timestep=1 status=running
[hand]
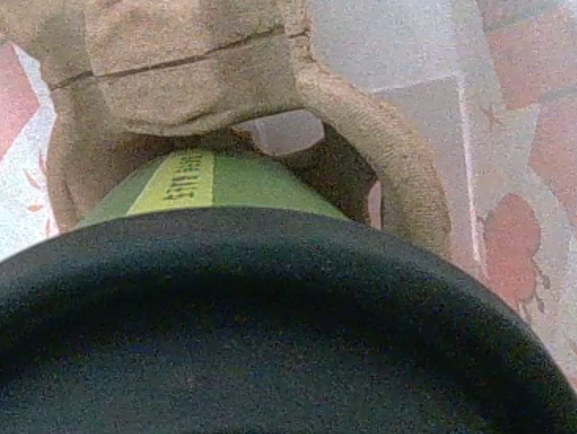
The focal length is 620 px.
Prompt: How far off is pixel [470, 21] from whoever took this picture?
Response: 196mm

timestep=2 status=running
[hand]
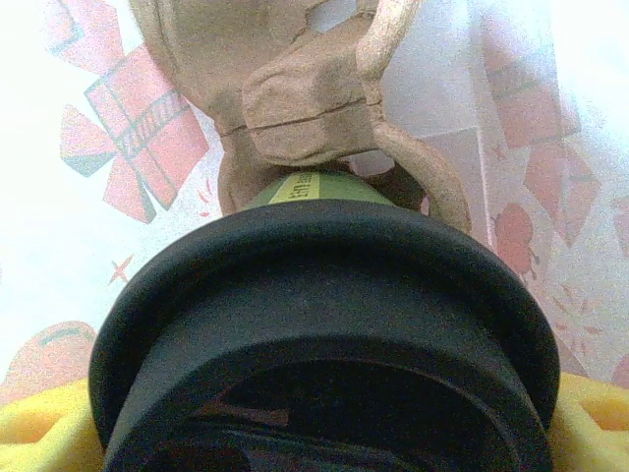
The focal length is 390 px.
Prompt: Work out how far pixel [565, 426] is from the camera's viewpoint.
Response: 63mm

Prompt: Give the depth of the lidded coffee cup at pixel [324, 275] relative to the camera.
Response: 54mm

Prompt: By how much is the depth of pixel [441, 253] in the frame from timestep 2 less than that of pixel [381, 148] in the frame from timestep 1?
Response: 80mm

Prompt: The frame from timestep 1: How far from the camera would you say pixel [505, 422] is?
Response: 70mm

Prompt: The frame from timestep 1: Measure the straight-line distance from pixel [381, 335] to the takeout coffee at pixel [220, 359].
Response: 18mm

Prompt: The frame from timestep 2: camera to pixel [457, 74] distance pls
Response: 171mm

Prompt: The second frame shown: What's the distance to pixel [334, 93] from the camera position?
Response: 121mm

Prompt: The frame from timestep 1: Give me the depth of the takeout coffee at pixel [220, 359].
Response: 53mm

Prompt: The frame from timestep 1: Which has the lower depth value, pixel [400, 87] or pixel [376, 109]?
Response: pixel [376, 109]

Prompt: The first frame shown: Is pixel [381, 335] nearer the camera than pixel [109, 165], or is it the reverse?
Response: pixel [381, 335]

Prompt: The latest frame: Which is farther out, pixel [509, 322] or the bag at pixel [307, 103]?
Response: the bag at pixel [307, 103]

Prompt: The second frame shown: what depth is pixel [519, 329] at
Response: 62mm

